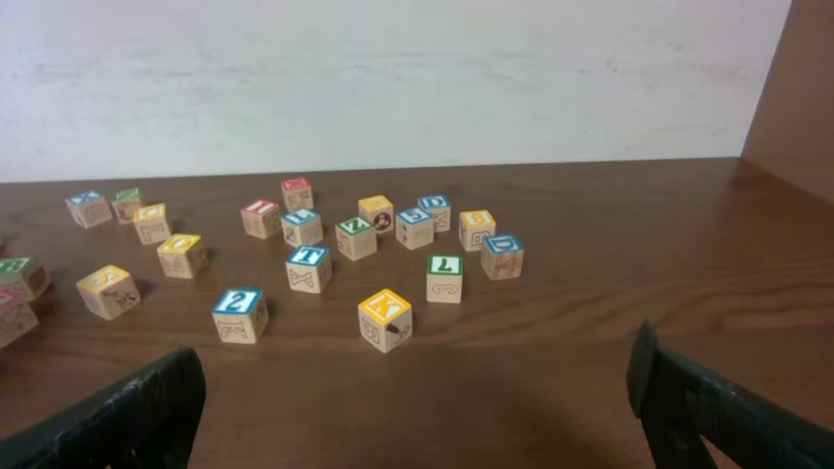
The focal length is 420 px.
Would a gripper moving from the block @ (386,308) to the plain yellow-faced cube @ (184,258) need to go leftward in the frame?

Yes

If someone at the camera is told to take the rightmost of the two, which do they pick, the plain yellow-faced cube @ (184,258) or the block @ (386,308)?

The block

